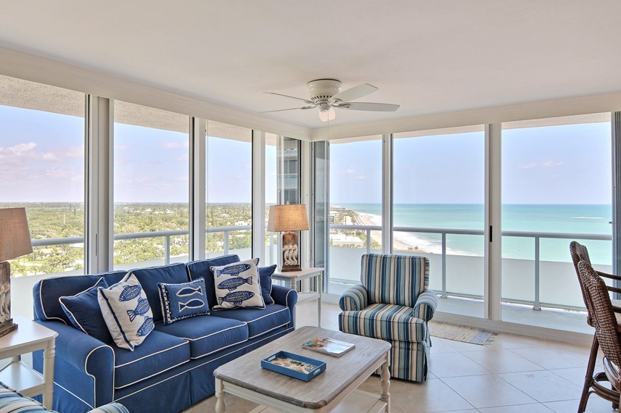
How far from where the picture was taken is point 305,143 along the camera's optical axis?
6.02m

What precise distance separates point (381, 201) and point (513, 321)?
2.06 meters

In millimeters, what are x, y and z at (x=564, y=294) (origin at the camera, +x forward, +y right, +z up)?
(4859, 2855, -997)

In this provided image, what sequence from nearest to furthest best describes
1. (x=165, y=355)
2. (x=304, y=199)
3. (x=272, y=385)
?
(x=272, y=385)
(x=165, y=355)
(x=304, y=199)

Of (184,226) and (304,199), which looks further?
(304,199)

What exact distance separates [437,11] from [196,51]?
1.58 metres

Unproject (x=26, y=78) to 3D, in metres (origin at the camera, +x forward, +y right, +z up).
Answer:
(2.80, -2.06, 0.93)

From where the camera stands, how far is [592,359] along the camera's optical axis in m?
2.84

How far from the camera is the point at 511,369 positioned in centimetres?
365

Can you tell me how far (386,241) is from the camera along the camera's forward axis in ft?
18.3

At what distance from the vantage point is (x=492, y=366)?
3.71 m

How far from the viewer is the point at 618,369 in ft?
6.69

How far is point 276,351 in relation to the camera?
2673 millimetres

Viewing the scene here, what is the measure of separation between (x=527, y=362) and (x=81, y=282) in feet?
12.5

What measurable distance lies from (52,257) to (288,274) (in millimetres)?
2210

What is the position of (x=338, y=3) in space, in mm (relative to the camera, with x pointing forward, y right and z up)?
(2135, 142, 1058)

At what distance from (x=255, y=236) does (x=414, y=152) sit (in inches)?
93.2

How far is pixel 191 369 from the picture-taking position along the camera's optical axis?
111 inches

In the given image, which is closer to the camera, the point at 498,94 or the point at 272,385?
the point at 272,385

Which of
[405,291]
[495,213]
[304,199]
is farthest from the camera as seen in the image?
[304,199]

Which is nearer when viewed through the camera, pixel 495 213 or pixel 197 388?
pixel 197 388

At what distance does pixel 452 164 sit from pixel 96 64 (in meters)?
4.16

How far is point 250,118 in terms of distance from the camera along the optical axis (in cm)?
487
